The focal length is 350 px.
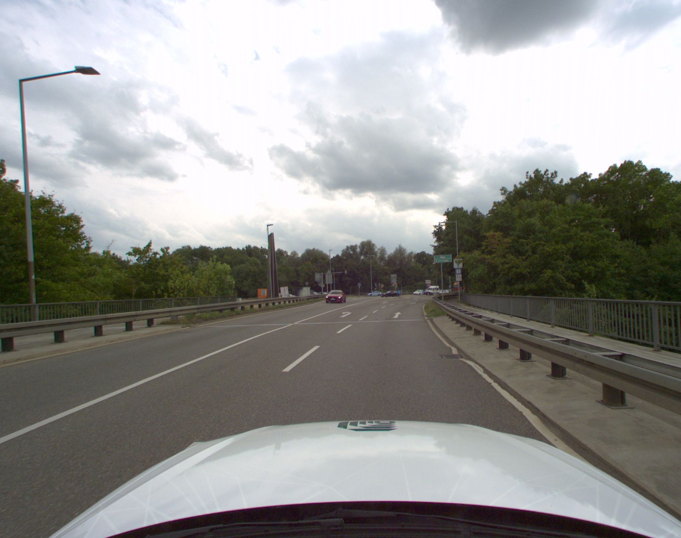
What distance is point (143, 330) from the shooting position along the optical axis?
12.5 meters

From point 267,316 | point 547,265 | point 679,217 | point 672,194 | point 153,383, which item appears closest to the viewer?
point 153,383

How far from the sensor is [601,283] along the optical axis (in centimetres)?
2394

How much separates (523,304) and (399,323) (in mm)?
5266

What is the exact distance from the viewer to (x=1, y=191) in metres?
13.8

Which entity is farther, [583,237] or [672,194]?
[672,194]

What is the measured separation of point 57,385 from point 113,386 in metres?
0.95

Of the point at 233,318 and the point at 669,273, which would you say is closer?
the point at 233,318

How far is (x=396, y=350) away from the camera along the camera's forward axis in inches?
336

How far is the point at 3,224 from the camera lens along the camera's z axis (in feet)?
46.8

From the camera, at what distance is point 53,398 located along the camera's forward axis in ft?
16.9

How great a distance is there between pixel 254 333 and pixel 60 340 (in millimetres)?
5083

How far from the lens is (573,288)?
2498 centimetres

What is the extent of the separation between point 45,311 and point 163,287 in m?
11.4

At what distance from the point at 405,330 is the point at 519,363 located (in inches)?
260

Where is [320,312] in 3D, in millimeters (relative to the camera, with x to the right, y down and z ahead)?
(-1220, 2925, 24048)

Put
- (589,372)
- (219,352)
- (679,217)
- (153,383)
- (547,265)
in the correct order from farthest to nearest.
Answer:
(679,217) > (547,265) > (219,352) > (153,383) > (589,372)

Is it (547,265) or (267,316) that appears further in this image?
(547,265)

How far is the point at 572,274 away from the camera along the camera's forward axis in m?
22.7

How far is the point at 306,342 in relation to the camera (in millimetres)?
10035

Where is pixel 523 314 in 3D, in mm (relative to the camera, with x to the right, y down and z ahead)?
(7736, 1890, 14271)

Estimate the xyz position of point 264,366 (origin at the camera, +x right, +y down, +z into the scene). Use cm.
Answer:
(-147, 191, 695)

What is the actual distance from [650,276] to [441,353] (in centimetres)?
2847
